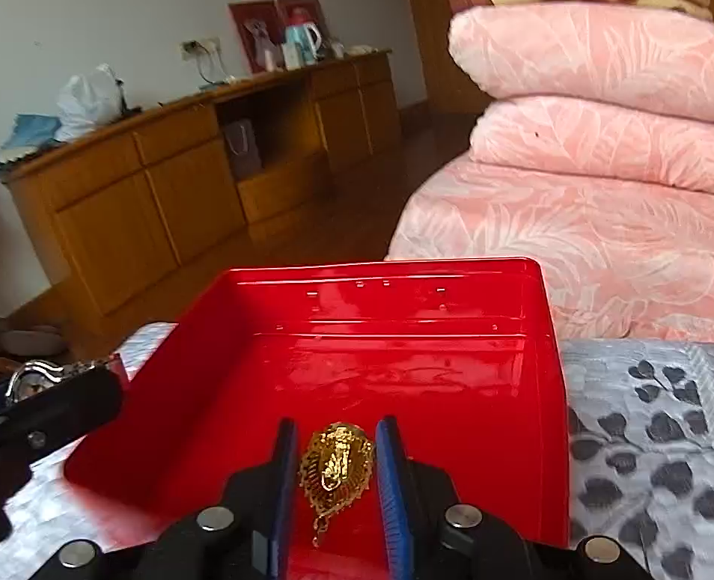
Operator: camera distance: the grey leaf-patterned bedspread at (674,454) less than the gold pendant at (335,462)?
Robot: nope
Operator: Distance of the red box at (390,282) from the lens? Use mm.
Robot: Roughly 343 millimeters from the viewpoint.
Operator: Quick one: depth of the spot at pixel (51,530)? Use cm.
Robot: The spot at pixel (51,530) sits about 23.5 centimeters away.
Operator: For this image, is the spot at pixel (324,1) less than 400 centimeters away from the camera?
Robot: yep
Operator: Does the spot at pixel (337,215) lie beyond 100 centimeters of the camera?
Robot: yep
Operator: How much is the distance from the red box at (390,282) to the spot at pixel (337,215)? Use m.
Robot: About 1.664 meters apart.
